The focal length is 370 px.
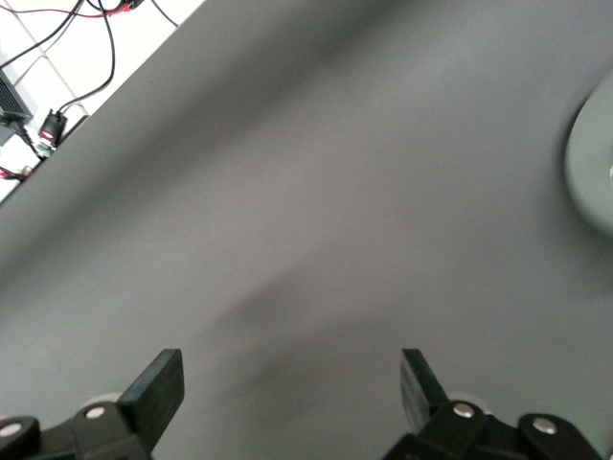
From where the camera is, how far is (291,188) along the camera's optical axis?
1.994 feet

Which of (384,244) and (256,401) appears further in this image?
(256,401)

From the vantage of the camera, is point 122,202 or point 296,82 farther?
point 122,202

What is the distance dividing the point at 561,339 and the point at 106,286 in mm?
810

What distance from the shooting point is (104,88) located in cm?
64.9

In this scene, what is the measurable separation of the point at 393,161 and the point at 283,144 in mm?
176

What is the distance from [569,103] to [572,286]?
0.26 m

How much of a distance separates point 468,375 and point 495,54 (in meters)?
0.49

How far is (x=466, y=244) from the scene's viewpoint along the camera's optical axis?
56.5cm

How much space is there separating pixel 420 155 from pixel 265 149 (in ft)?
0.80

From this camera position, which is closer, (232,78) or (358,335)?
(232,78)

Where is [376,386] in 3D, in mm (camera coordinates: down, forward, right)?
(272, 647, 119)

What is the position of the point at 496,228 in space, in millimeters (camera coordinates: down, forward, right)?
(-4, 550, 280)

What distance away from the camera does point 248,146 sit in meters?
0.61

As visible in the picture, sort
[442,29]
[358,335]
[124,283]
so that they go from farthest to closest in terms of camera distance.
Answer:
[124,283], [358,335], [442,29]

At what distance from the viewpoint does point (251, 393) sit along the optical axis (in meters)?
0.71

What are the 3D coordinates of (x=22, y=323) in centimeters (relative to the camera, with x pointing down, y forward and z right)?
(20.3, 80.9, -63.2)

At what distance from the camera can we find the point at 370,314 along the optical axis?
0.62 metres

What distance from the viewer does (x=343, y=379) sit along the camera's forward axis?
66.0cm

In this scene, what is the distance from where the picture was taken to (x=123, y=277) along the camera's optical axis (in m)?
0.72

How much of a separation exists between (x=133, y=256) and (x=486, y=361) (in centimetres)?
65.1

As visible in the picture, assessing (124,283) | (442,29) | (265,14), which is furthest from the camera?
(124,283)

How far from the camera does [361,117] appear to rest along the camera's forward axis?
1.836 feet
